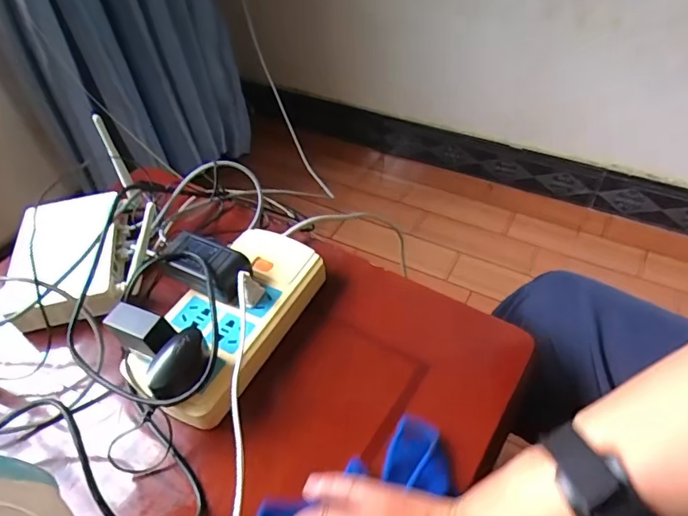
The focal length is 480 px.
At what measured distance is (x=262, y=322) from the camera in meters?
0.45

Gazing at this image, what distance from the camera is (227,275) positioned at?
44.9cm

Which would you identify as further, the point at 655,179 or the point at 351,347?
the point at 655,179

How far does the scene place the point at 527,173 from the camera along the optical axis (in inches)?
51.62

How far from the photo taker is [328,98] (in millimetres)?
1418

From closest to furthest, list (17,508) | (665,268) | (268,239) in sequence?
(17,508)
(268,239)
(665,268)

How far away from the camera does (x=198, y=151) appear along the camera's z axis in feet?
4.25

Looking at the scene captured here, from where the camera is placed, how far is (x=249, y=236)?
0.52 meters

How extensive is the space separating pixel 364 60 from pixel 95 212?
815 mm

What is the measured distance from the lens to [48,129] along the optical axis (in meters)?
1.06

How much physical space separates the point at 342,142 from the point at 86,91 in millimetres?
735

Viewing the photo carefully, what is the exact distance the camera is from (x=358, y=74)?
124.0 cm

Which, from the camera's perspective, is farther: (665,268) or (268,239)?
(665,268)

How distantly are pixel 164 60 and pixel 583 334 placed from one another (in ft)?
3.49

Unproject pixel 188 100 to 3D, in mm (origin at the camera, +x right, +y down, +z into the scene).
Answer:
(-394, -398, 1219)

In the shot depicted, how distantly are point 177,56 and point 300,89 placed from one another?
0.38 metres

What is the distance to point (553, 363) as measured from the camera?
0.57 m

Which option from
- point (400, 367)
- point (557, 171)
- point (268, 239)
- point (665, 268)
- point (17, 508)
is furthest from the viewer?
point (557, 171)

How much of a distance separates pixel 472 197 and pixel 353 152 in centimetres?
39.3

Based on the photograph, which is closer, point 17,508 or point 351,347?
point 17,508

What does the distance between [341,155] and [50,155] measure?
773 mm

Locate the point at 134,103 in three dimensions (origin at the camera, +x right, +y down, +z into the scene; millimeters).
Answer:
(-485, -358, 1113)

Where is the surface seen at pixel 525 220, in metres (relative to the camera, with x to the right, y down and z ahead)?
(0.487, -0.101, 1.290)
